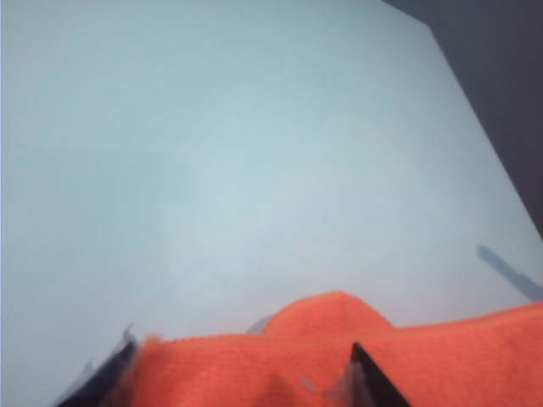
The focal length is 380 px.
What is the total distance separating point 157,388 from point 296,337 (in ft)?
0.18

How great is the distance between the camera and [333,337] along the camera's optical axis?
0.520 ft

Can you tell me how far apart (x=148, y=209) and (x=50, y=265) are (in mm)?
49

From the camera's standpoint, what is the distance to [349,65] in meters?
0.44

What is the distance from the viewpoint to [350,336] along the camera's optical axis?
16.2 cm

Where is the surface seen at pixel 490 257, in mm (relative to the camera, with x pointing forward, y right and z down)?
(287, 157, 39)

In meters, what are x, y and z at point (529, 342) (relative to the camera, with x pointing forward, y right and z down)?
(0.186, 0.120, 0.067)

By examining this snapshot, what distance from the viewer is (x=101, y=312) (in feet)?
0.47

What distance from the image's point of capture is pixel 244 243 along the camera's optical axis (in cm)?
19.6

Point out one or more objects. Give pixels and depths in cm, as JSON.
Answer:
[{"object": "cloth", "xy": [254, 364], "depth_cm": 13.8}]

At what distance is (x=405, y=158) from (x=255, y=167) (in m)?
0.16

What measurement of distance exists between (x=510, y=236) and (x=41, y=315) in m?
0.34

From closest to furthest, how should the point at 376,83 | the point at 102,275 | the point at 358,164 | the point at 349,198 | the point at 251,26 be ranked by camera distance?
the point at 102,275 → the point at 349,198 → the point at 358,164 → the point at 251,26 → the point at 376,83

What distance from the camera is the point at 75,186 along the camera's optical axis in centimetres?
17.6

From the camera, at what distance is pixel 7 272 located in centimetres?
13.9

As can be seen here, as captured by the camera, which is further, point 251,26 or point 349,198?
point 251,26

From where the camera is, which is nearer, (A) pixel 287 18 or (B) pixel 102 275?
(B) pixel 102 275

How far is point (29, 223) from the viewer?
6.11 inches
